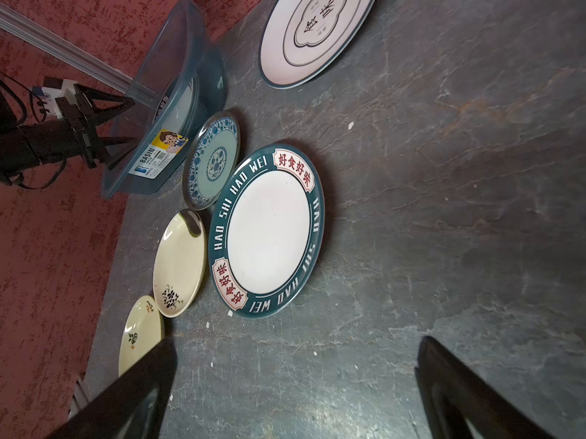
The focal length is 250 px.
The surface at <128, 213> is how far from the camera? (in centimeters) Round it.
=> I'd say 64 centimeters.
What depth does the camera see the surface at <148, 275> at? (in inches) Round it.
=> 19 inches from the camera.
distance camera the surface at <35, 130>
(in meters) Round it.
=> That's 0.37 meters.
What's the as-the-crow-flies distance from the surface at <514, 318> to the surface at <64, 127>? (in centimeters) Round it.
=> It's about 58 centimeters.
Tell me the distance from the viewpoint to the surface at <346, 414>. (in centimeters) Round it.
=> It's roughly 19 centimeters from the lens.
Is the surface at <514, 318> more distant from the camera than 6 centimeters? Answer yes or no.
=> yes
